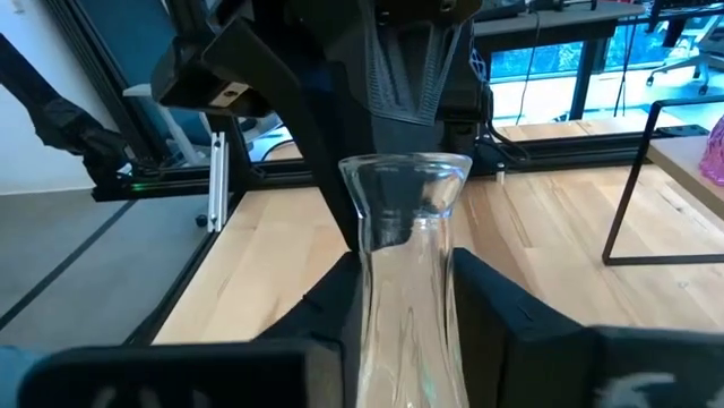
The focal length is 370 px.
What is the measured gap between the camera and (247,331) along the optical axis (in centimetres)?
38.2

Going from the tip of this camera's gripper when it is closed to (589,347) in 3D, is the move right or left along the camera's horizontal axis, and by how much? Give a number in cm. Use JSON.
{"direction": "right", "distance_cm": 1.7}

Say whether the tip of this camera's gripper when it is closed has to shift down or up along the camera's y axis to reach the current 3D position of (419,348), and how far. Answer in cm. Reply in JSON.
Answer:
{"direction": "down", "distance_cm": 1.7}

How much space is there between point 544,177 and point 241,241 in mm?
459

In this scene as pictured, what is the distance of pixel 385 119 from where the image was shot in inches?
4.03

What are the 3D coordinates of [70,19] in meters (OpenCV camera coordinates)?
(-1.620, -1.010, 1.985)

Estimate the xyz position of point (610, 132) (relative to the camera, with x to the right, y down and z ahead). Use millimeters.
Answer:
(423, -129, 639)

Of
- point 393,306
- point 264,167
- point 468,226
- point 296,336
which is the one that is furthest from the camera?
point 264,167

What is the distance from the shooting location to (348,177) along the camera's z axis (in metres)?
0.102

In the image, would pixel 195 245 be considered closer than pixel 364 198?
No

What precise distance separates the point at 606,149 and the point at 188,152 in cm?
184.2

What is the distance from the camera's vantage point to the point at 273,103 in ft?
0.393

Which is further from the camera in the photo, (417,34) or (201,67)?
(201,67)

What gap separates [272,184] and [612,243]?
0.494 metres

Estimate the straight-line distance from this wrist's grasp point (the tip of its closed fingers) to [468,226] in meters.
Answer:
0.395

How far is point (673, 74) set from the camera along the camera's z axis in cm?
249.3

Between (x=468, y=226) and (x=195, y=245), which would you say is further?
(x=195, y=245)

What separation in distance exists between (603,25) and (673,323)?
0.806 m

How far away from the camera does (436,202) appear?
0.316ft

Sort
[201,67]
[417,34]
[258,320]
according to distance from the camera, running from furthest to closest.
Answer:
[258,320], [201,67], [417,34]

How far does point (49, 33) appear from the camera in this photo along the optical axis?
2072 millimetres

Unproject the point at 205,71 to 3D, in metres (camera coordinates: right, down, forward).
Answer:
(-0.065, -0.054, 0.147)

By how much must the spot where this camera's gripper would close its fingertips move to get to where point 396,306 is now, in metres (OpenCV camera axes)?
(-0.003, 0.007, -0.016)

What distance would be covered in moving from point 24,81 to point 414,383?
0.723m

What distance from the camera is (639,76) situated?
255.2 cm

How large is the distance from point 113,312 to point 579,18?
3.528 feet

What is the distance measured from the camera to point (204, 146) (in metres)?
1.929
